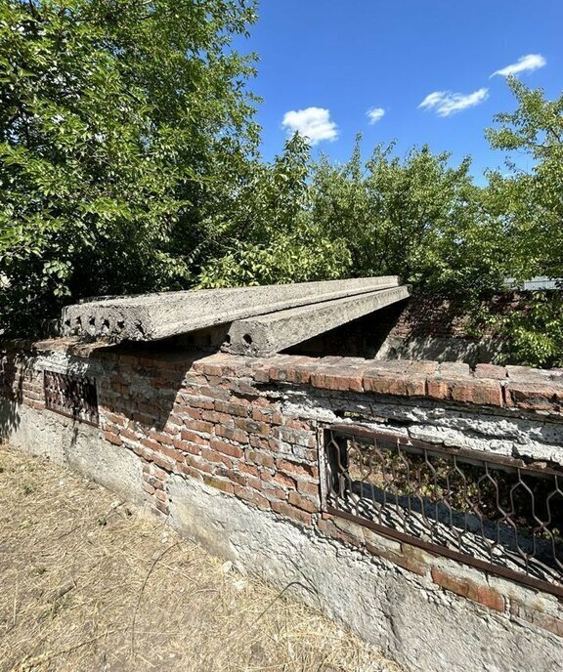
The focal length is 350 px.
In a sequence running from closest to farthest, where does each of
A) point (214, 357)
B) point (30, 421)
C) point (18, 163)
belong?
point (214, 357) < point (18, 163) < point (30, 421)

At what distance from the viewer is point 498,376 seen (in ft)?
5.25

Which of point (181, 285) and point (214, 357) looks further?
point (181, 285)

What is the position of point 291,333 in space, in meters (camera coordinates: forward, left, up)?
(2.64, -0.08, 0.02)

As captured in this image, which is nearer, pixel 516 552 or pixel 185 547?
pixel 516 552

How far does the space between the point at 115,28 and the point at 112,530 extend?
588cm

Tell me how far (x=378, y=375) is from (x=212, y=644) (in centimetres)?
185

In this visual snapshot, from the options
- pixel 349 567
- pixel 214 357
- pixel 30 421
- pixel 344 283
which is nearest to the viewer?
pixel 349 567

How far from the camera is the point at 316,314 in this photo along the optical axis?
124 inches

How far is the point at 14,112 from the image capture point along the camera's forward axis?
3.66 m

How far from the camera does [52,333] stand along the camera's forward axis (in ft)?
14.3

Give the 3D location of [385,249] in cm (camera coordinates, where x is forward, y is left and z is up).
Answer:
(987, -297, 247)

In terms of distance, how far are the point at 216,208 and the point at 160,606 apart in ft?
19.0

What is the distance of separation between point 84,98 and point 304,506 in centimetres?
471

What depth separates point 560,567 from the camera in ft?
4.77

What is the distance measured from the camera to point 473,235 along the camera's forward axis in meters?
7.16

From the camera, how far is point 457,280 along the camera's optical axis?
8.58 metres

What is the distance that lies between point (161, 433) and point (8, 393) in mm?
3188

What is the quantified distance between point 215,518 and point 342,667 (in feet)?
3.84

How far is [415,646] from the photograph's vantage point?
5.97ft

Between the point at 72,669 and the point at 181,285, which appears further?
the point at 181,285

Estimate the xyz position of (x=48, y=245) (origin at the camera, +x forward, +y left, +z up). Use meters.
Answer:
(3.58, 2.42, 0.94)

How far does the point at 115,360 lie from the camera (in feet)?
10.1
